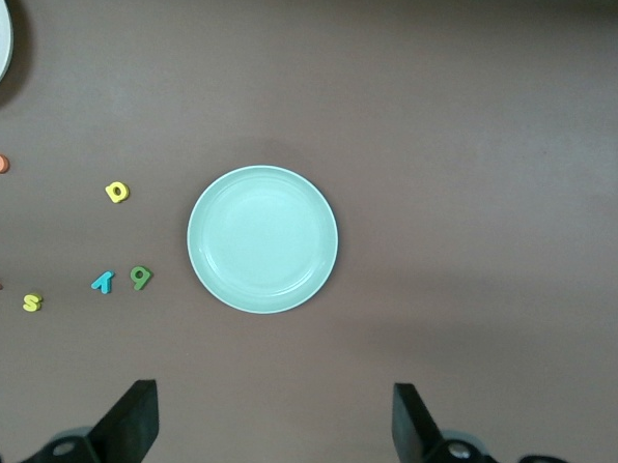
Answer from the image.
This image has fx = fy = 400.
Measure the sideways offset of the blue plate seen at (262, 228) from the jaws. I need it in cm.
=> 4.4 to the left
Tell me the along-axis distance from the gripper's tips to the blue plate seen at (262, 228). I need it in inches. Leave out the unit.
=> 15.5
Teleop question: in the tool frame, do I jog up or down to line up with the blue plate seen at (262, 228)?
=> up
